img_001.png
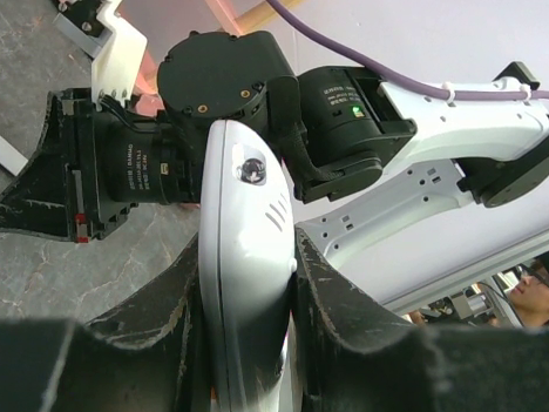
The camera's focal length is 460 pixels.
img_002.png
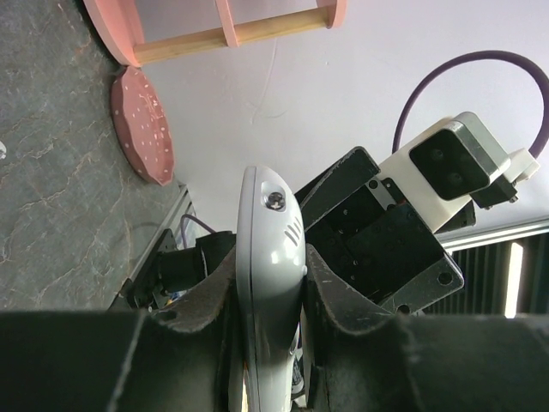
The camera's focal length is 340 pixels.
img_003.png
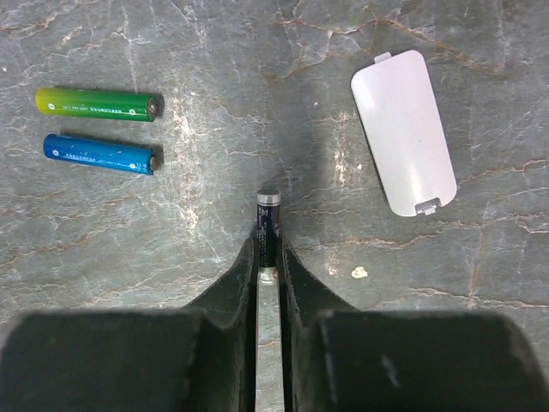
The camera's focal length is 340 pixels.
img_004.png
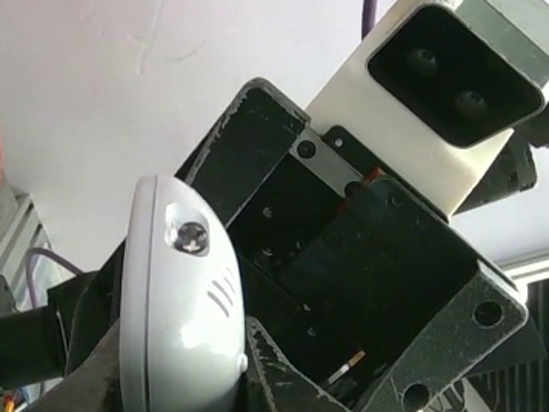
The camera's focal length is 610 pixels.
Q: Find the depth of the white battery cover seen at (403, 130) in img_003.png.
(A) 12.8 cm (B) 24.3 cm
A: A
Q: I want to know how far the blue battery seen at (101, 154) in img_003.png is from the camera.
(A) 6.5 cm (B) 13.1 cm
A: B
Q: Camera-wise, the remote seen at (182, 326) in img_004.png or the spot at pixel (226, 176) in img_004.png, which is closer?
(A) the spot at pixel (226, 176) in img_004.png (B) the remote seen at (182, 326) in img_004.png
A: B
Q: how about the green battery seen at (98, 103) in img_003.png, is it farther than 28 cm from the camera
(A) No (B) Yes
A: A
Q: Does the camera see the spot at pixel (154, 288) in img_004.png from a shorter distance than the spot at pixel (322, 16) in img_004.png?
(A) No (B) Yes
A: B
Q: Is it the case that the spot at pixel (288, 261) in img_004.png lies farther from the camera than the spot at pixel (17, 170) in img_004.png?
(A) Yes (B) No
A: B
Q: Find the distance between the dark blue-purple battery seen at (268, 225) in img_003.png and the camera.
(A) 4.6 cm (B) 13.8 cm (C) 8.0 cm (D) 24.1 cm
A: B
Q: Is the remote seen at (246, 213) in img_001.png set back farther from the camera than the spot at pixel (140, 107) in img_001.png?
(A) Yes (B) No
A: B
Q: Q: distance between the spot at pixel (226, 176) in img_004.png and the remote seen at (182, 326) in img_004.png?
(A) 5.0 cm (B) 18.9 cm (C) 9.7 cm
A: C
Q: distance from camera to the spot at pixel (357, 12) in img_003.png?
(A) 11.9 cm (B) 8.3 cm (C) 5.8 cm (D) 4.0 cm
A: A
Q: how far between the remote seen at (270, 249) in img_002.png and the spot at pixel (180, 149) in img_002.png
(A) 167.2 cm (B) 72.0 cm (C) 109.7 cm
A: B
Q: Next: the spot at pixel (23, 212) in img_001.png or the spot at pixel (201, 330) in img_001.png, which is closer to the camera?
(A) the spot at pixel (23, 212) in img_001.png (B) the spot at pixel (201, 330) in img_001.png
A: B
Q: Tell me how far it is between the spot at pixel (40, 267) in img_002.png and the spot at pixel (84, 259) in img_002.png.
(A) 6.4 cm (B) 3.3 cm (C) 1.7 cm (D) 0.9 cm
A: A
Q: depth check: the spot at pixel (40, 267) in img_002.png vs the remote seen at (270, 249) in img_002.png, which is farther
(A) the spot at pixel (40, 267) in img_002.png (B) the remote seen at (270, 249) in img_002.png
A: A
